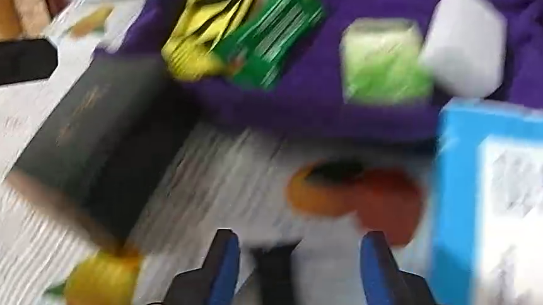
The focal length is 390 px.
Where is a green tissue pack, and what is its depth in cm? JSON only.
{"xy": [384, 67], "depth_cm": 25.3}
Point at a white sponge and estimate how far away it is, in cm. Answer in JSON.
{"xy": [466, 48], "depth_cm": 23.1}
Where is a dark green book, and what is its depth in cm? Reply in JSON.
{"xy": [103, 136], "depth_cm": 20.4}
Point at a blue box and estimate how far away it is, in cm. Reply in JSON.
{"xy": [519, 218], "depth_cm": 14.2}
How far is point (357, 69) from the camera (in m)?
0.26
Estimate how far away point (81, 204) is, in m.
0.18
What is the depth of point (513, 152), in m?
0.16
